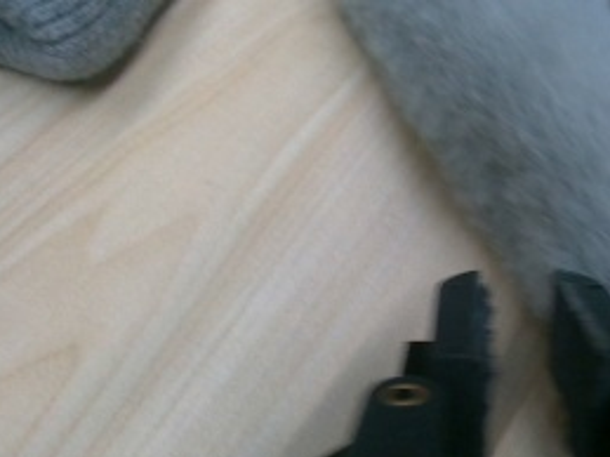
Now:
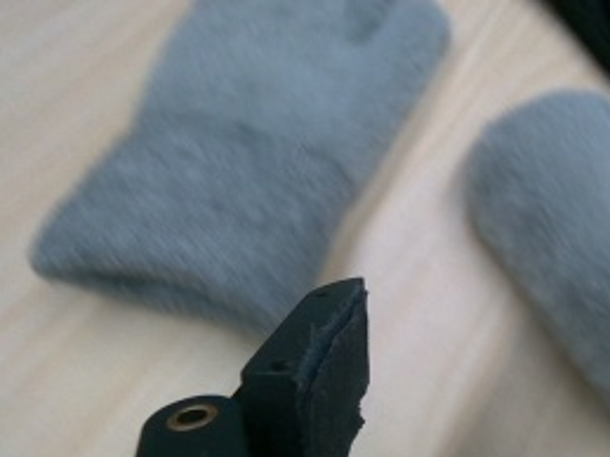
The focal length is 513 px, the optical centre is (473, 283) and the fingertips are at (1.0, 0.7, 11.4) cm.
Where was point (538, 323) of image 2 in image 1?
[391, 102]
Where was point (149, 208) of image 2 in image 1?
out of view
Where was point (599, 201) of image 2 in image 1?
out of view
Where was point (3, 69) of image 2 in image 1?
out of view
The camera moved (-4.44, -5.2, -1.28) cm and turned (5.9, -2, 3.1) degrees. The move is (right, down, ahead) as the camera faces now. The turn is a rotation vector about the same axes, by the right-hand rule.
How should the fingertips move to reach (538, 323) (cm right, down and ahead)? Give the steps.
Match in image 1: (391, 102)
Lens distortion: small
Without the rotation = (391, 102) rotated by (-5.9, 2, -3.1) degrees = (404, 164)
Disparity in y = 164 - 323 = -159 px
Pixels from centre = 164 - 283 = -119 px
Depth = (focal length · move down - pixels from centre · move ahead) / disparity = (513 · (-5.2) - (-119) · (-1.28)) / (-159) = (-2667.6 - 152.32) / (-159) = -2819.92 / (-159) = 17.7 cm
Right of the camera = (x - centre x) · depth / focal length = (538 - 473) · 17.7 / 513 = 2.2 cm
Down from the camera = (y - centre y) · depth / focal length = (323 - 283) · 17.7 / 513 = 1.4 cm
From the fingertips = (right, down, depth) - fingertips = (2.2, 1.4, 17.7) - (1.0, 0.7, 11.4) = (1.2, 0.7, 6.3) cm
Would the fingertips close on that exact spot? no
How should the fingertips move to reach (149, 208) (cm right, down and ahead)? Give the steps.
Match in image 1: out of view, so can't triangulate
Estimated depth ≈ 14.6 cm
Right of the camera = (x - centre x) · depth / focal length = (149 - 473) · 14.6 / 513 = -9.2 cm
Down from the camera = (y - centre y) · depth / focal length = (208 - 283) · 14.6 / 513 = -2.1 cm
From the fingertips = (right, down, depth) - fingertips = (-9.2, -2.1, 14.6) - (1.0, 0.7, 11.4) = (-10.2, -2.8, 3.2) cm
Would the fingertips close on that exact spot? no
